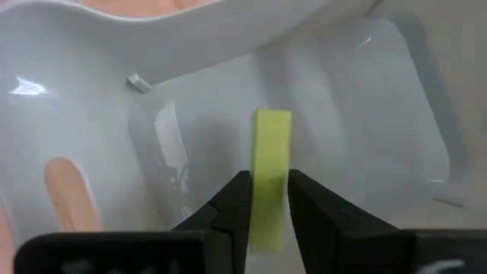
How long do you think the lime green bar block is? My estimate is 5.6cm.
Set the gripper width for the lime green bar block: how wide is it? 1.4cm
